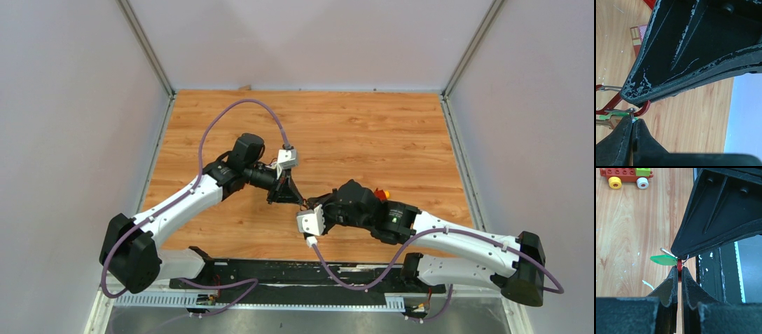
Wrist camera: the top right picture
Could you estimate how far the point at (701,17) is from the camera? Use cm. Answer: 13.2 cm
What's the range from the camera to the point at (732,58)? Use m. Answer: 0.117 m
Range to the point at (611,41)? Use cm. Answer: 35.1 cm
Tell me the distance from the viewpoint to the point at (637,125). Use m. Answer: 0.120 m
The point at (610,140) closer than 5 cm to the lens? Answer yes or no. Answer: no
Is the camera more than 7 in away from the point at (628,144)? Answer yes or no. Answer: no
